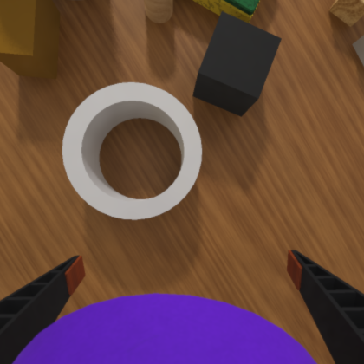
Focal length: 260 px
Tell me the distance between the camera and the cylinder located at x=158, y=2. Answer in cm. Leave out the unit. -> 22.6
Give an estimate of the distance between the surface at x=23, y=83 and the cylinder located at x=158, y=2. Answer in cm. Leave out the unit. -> 13.9
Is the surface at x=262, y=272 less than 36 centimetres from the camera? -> Yes
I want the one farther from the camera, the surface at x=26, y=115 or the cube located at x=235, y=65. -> surface at x=26, y=115
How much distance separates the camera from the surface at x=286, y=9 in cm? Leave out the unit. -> 25.9
